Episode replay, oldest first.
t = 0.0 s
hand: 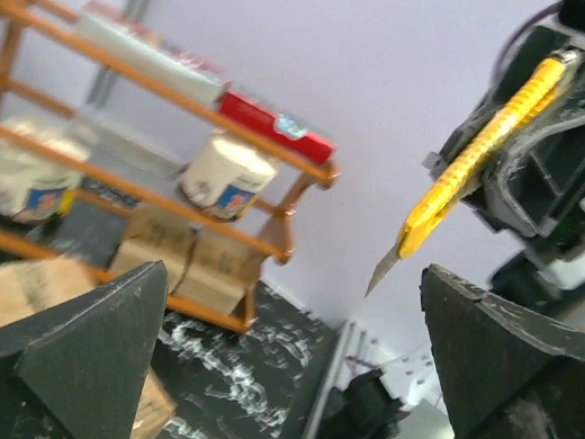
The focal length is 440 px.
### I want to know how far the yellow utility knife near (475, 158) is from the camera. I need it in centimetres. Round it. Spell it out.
seventeen centimetres

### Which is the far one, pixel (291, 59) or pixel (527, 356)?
pixel (291, 59)

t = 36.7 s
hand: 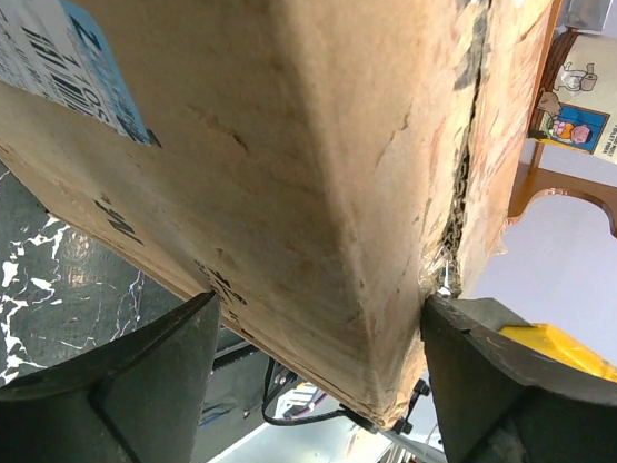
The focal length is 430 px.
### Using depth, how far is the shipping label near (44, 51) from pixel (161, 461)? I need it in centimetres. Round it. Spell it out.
nine centimetres

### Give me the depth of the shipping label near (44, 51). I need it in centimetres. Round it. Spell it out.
nine centimetres

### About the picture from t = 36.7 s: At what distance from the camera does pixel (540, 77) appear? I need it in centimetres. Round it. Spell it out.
forty-two centimetres

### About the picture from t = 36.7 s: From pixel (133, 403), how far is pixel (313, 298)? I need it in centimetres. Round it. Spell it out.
four centimetres

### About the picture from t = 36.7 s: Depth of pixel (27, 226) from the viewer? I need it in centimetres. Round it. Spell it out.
twenty-four centimetres

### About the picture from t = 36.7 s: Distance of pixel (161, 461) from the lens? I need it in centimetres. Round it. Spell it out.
ten centimetres

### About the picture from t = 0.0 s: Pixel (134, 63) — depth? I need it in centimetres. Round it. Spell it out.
fifty-eight centimetres

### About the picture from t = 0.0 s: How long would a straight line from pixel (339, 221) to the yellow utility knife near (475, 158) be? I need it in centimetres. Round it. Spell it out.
seventy-three centimetres

